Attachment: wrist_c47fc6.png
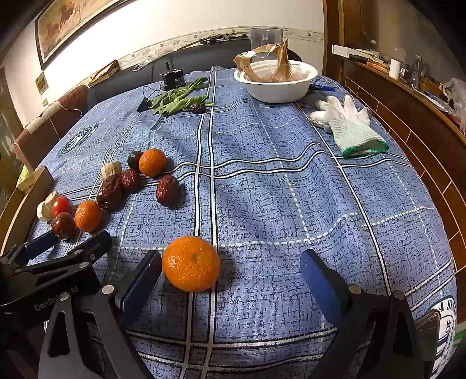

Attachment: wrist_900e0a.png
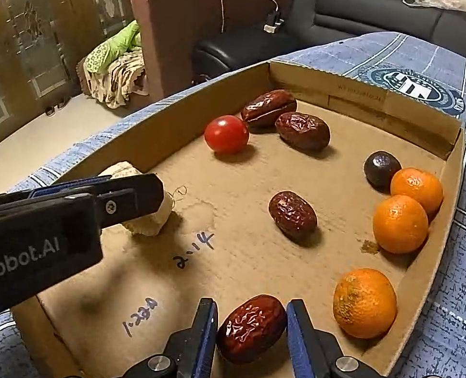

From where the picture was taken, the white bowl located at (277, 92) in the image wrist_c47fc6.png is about 0.235m away.
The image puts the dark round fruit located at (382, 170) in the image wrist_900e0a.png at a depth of 0.181m.
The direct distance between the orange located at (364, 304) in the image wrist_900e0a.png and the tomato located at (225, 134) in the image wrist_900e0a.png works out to 0.149m.
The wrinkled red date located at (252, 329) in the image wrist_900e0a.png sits 0.104m from the camera.
